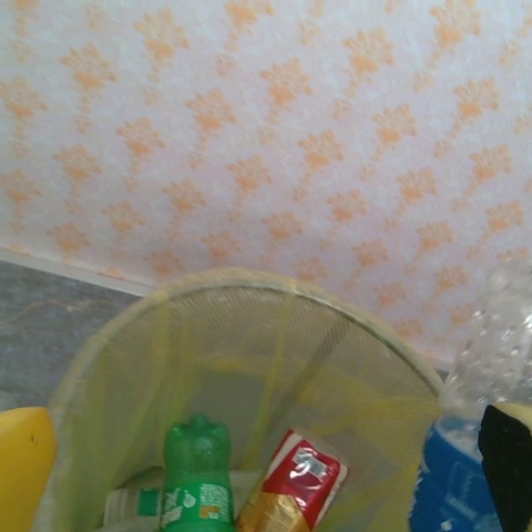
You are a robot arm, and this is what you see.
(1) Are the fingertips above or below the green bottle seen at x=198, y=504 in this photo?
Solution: above
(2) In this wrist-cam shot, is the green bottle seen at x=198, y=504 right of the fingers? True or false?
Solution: false
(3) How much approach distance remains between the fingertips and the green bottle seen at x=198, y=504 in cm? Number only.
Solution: 15.8
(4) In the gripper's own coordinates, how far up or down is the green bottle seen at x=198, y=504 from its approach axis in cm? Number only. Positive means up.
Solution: -24.9
